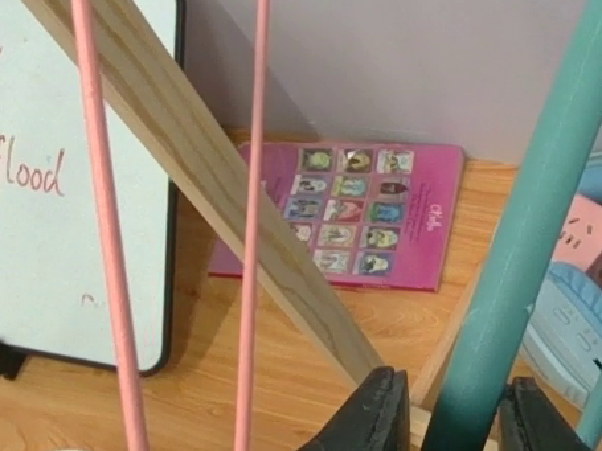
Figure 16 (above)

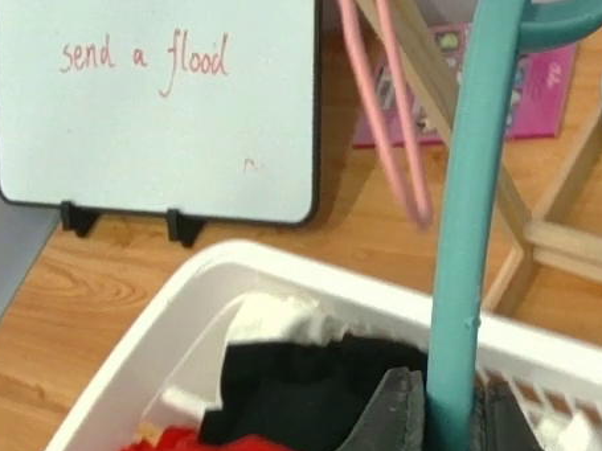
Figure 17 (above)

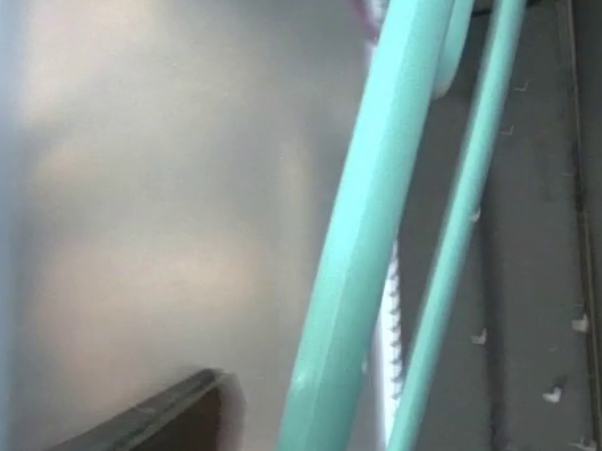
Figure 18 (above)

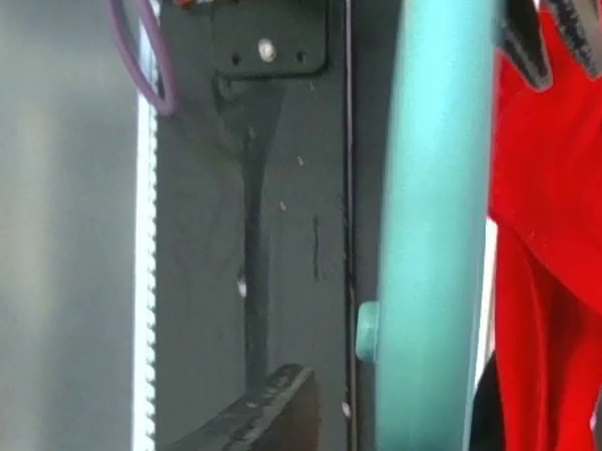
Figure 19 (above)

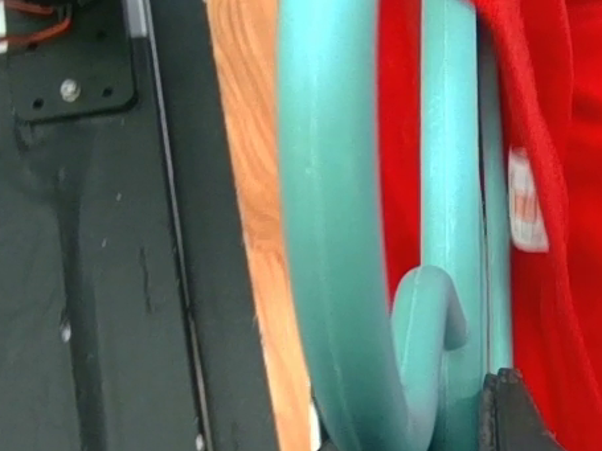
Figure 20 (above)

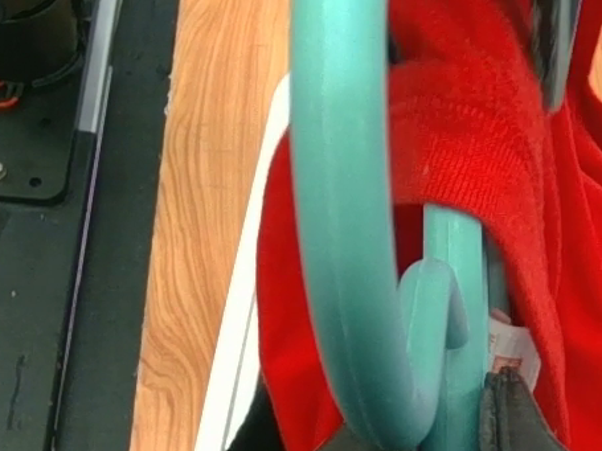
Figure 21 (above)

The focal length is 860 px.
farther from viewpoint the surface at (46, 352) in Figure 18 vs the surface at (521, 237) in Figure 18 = surface at (46, 352) in Figure 18
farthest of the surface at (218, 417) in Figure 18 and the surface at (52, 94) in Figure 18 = surface at (52, 94) in Figure 18
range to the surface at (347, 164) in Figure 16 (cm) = 74.1
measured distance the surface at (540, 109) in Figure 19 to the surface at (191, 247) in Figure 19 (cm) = 29.7
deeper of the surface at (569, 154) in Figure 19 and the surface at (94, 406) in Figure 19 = surface at (94, 406) in Figure 19
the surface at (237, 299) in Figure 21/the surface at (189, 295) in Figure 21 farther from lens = surface at (189, 295) in Figure 21
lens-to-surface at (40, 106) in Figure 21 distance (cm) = 52.9
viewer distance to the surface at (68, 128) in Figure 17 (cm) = 91.6
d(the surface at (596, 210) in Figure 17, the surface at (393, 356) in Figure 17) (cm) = 22.9
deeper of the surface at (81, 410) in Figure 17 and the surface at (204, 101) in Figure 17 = surface at (204, 101) in Figure 17
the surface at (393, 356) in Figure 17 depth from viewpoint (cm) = 50.7
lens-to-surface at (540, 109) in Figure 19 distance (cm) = 28.5
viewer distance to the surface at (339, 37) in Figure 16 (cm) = 64.9
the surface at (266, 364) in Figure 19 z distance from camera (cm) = 51.4
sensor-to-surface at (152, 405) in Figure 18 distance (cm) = 12.7
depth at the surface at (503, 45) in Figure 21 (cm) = 15.6
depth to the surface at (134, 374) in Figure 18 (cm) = 62.3
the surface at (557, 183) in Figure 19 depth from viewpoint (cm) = 26.7
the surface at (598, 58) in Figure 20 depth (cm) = 29.7
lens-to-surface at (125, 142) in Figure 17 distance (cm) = 86.9
